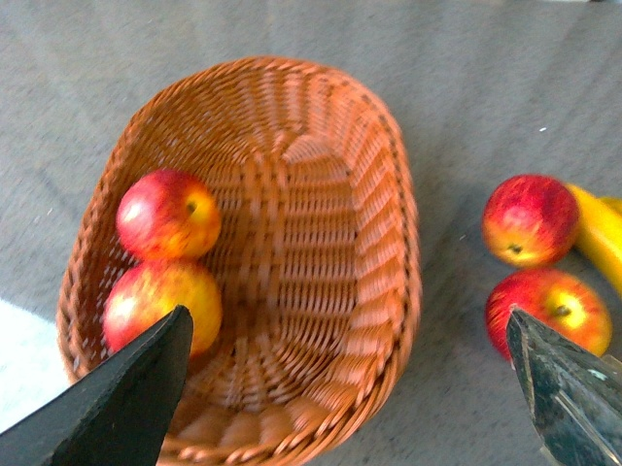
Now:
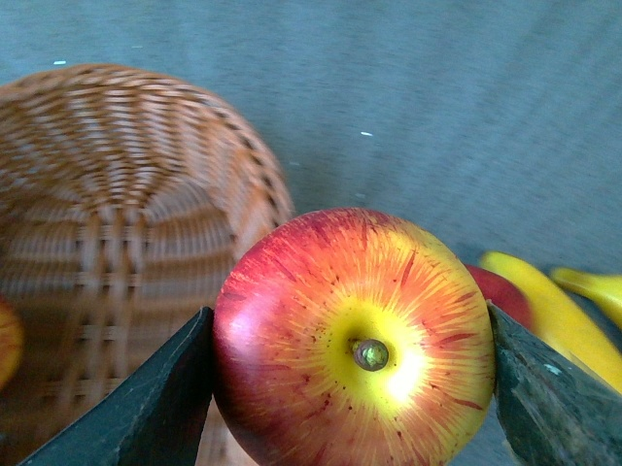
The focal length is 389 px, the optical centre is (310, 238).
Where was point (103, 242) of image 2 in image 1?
[258, 175]
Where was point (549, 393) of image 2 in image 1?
on the gripper
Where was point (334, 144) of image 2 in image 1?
[411, 116]
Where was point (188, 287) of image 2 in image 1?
[321, 202]
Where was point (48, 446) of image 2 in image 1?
on the gripper
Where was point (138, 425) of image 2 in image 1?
on the gripper
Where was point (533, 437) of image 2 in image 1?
on the gripper
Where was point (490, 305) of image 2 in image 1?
on the gripper
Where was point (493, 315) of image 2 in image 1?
on the gripper
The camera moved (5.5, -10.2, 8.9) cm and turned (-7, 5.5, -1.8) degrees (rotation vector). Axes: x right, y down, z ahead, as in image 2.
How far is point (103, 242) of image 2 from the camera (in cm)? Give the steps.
Same point in image 1: (258, 175)
Lens distortion: small
Corrected for the turn = (258, 175) rotated by (7, -5.5, 1.8) degrees = (220, 121)
Disparity in y = 121 - 242 = -121 px
Pixels from centre = 121 - 238 = -117 px
Depth = (focal length * move down - pixels from centre * move ahead) / disparity = (389 * (-10.2) - (-117) * 8.9) / (-121) = (-3967.8 - (-1041.3)) / (-121) = -2926.5 / (-121) = 24.2 cm
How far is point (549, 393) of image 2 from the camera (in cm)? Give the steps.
Same point in image 1: it moves with the camera, so can't triangulate
Depth by eye: about 7.1 cm
